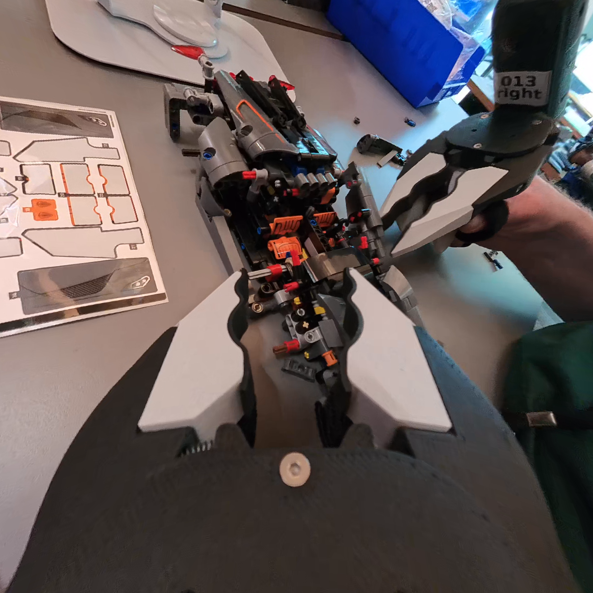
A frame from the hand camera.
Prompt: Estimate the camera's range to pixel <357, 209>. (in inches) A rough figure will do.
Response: Roughly 8 inches from the viewpoint.

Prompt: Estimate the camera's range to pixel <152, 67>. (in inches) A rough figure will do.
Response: Roughly 9 inches from the viewpoint.

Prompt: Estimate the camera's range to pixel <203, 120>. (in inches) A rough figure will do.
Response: Roughly 7 inches from the viewpoint.

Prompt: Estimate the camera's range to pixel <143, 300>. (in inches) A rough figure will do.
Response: Roughly 6 inches from the viewpoint.

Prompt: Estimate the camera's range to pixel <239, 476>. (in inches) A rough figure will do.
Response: Roughly 2 inches from the viewpoint.

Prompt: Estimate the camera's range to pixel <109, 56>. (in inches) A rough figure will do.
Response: Roughly 8 inches from the viewpoint.

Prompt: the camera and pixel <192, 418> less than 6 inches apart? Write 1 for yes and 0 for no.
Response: 1

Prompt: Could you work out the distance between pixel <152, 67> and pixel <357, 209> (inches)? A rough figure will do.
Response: 9 inches or so.

